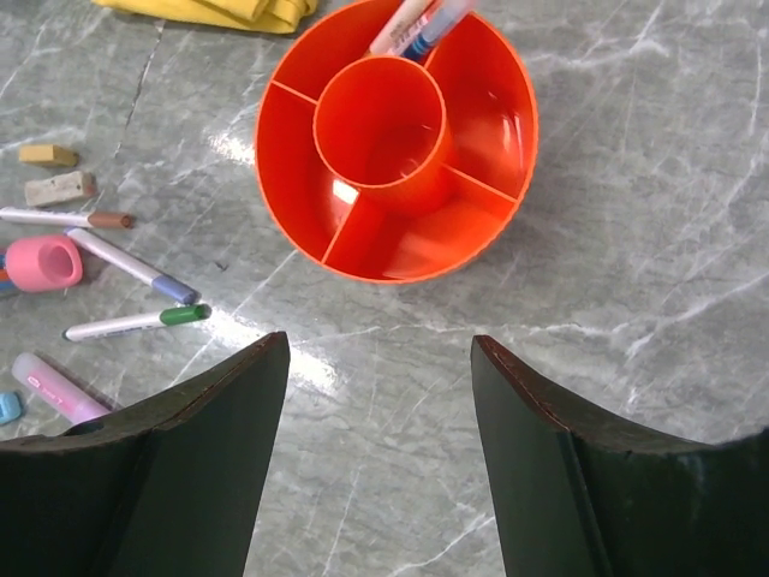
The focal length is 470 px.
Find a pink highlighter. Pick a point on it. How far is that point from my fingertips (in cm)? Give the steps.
Where the fingertips would meet: at (376, 345), depth ≈ 14.9 cm
Pink highlighter: at (30, 369), depth ≈ 37.8 cm
Ahead = object depth − fingertip depth = 37.8 − 14.9 = 22.9 cm
Right of the fingertips ≈ -28.9 cm
Down from the fingertips ≈ 4.9 cm
Distance = √(ahead² + right² + down²) = √(22.9² + (-28.9)² + 4.9²) = 37.2 cm
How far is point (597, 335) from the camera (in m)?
0.311
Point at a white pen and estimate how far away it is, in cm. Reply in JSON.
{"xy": [12, 215], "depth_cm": 38.5}
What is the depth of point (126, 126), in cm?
37.8
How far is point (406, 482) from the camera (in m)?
0.333
